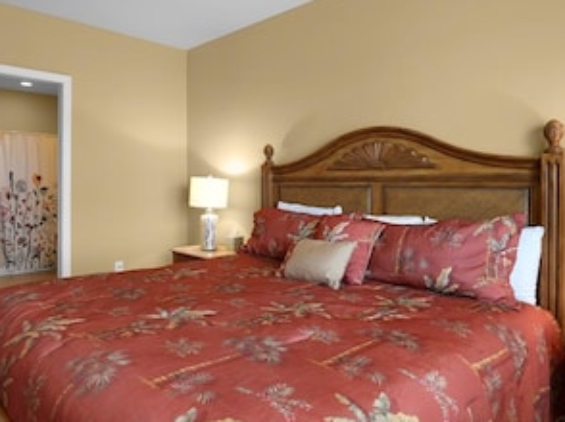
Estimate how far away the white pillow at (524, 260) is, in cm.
230.7
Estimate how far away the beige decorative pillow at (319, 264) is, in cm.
240.6
